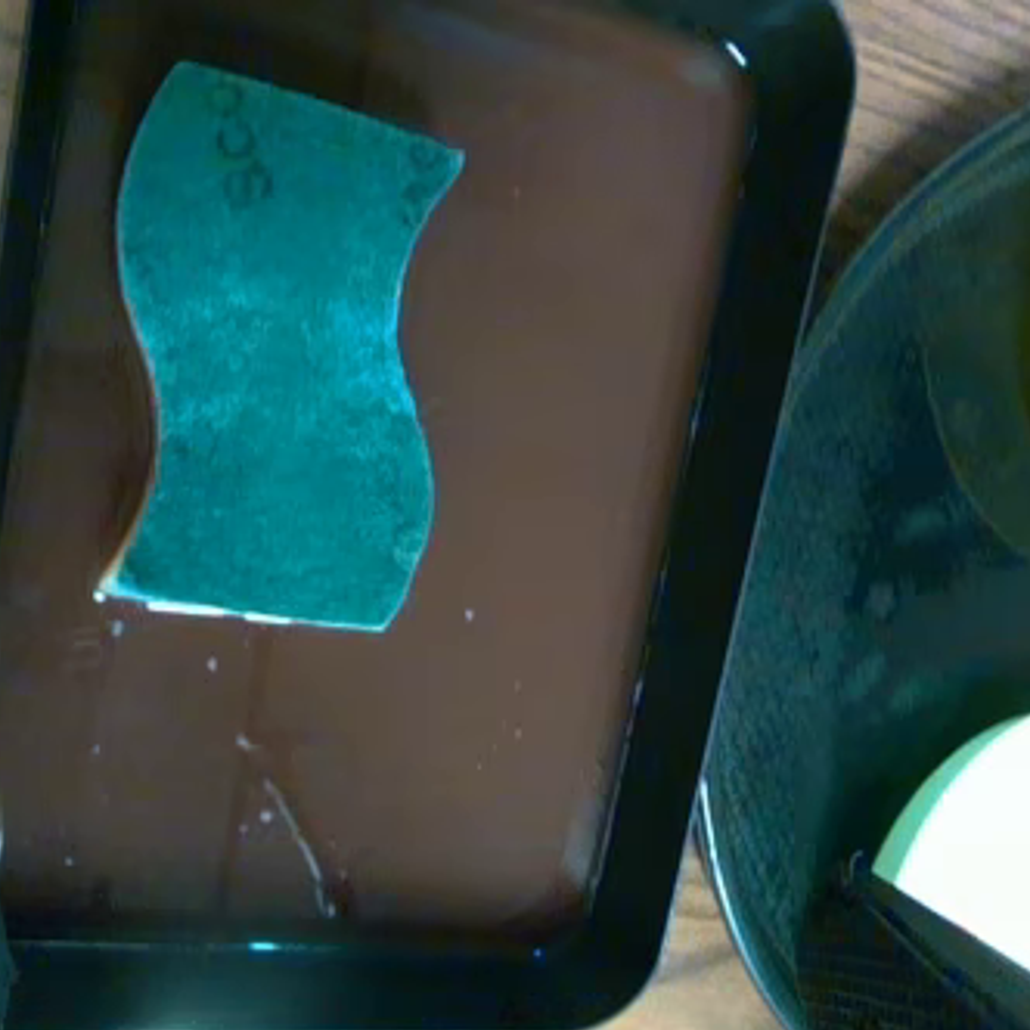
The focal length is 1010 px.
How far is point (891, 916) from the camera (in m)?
0.081
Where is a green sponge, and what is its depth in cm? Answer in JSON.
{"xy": [283, 190], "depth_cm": 21.7}
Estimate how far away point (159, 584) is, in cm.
22.4
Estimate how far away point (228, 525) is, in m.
0.227
